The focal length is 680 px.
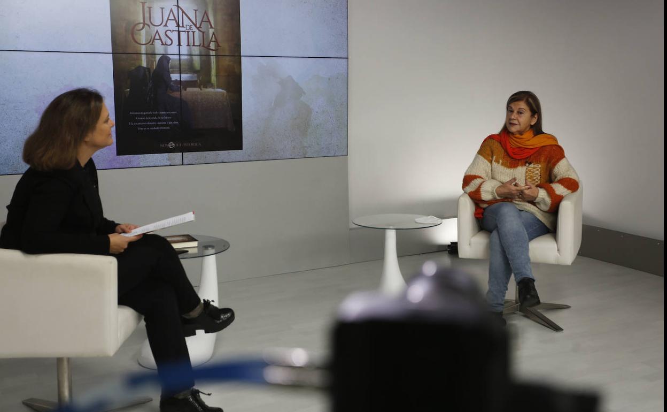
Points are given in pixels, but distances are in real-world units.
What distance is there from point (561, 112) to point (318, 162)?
7.60ft

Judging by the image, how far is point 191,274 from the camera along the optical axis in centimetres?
494

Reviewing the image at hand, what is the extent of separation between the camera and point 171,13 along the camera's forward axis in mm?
4621

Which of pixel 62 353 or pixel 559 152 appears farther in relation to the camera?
pixel 559 152

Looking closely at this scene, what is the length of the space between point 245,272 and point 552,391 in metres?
4.97

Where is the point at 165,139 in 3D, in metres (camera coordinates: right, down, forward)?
(-1.18, -0.47, 4.75)

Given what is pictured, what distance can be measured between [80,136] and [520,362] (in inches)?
110

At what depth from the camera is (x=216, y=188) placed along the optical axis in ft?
16.3

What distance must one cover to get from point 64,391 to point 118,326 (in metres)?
0.40

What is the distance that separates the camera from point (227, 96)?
16.0ft

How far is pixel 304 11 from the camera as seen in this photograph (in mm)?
5059

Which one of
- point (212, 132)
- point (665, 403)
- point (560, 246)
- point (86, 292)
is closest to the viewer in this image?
point (665, 403)

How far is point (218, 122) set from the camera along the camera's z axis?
16.1 ft

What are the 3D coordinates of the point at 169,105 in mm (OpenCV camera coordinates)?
(-1145, -698, 4715)

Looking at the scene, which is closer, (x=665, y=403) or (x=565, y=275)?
(x=665, y=403)

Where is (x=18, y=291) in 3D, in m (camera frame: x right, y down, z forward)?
(-1.16, 0.32, 2.50)

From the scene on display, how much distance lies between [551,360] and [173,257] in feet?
6.41

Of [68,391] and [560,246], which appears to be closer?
[68,391]

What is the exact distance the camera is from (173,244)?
137 inches

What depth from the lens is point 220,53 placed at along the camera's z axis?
482 cm

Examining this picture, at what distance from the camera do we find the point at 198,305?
9.89 feet

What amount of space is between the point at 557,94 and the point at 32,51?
4.30m

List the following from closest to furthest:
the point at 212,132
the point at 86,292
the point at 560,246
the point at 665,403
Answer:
1. the point at 665,403
2. the point at 86,292
3. the point at 560,246
4. the point at 212,132
